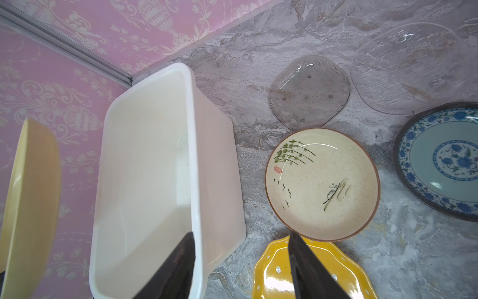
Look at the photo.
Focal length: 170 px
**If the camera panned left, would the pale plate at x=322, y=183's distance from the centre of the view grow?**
Yes.

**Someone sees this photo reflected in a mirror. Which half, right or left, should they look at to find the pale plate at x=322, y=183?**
Left.

